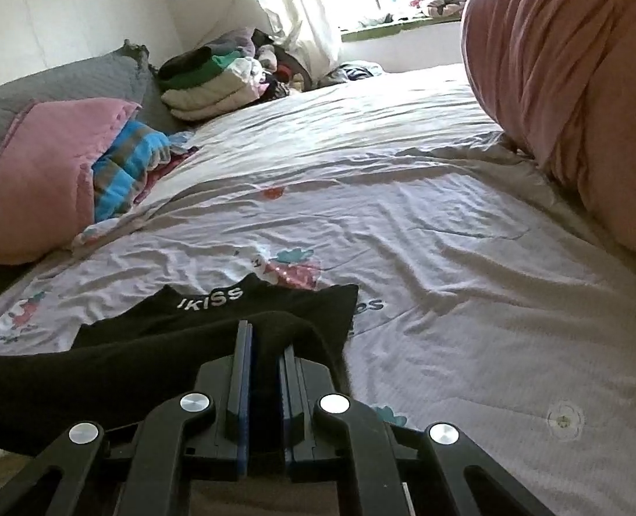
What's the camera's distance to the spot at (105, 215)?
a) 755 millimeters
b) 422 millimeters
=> a
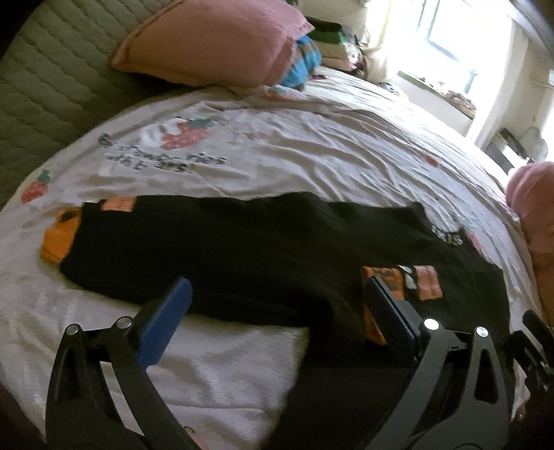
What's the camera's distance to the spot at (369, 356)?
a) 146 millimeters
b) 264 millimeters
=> a
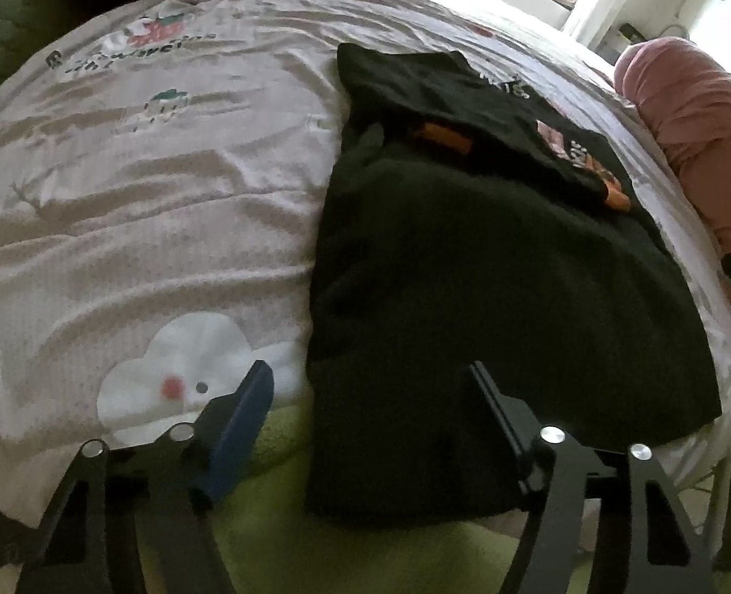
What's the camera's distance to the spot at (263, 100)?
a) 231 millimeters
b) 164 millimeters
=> a
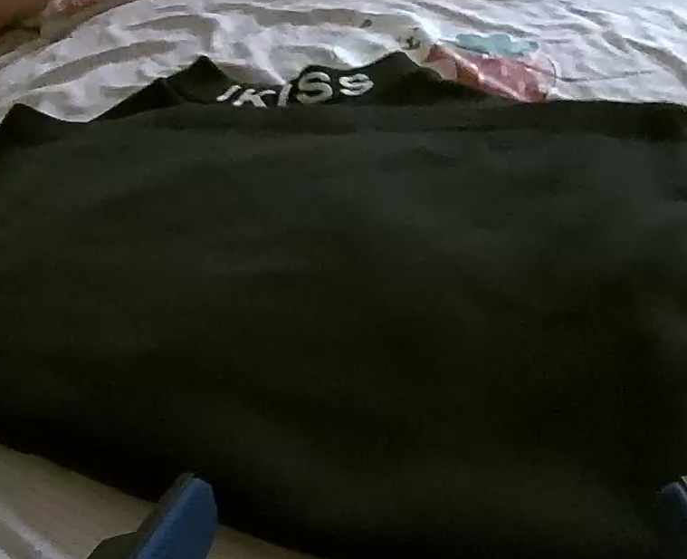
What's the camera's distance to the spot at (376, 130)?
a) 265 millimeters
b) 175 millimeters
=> a
